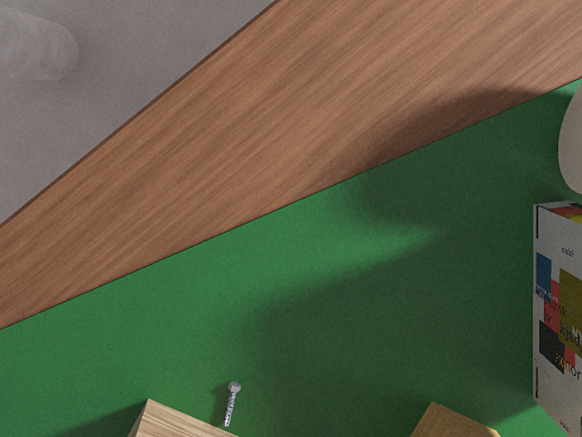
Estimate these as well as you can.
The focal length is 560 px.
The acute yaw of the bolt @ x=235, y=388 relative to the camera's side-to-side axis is 77°.
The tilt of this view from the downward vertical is 14°.
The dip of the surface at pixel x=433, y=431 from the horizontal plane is 90°.
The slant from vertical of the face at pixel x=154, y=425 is 0°.
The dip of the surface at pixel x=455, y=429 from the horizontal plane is 90°.
